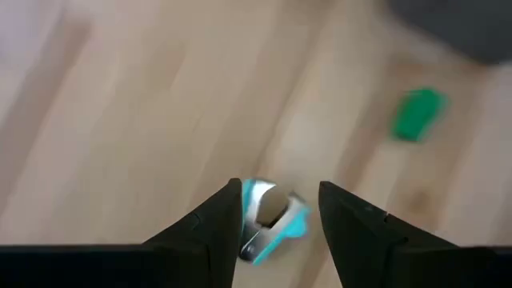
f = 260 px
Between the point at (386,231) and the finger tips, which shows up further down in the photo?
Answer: the point at (386,231)
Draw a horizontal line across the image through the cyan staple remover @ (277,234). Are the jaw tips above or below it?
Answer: above
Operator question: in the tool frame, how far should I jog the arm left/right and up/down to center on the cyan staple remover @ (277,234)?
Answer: right 0.2 cm; down 5.6 cm
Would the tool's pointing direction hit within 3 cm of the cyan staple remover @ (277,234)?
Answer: no
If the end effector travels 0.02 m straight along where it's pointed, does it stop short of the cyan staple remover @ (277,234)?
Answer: yes
